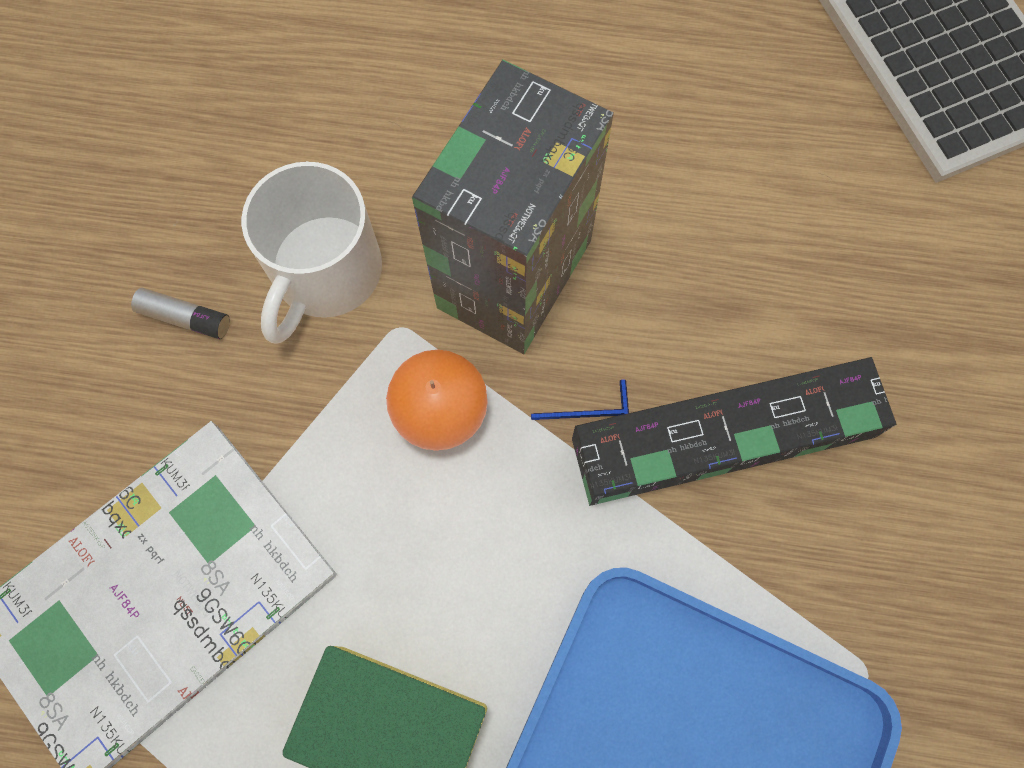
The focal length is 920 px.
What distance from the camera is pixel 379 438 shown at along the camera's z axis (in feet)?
2.053

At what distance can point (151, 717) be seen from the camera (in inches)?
22.08

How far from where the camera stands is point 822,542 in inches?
23.80

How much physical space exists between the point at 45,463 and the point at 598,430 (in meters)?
0.372

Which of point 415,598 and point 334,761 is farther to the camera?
point 415,598

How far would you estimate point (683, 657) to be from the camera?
1.906 ft

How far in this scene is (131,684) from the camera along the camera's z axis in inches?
22.30

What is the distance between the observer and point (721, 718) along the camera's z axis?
57.0 cm

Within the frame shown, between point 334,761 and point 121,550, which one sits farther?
point 121,550

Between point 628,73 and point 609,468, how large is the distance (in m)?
0.320

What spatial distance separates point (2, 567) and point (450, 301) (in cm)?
34.1

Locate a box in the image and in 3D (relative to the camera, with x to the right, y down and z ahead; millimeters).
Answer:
(731, 430), at (140, 30, 586)

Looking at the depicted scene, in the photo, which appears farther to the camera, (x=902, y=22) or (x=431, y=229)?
(x=902, y=22)

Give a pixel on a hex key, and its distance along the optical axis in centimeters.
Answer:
(589, 412), 62.6 centimeters

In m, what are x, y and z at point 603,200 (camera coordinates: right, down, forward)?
(0.067, -0.135, 0.677)

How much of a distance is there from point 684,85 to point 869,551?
0.367m

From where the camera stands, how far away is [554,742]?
1.860 ft

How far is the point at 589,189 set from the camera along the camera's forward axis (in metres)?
0.558

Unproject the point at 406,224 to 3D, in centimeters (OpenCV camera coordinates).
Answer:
(-7.7, -11.6, 67.2)
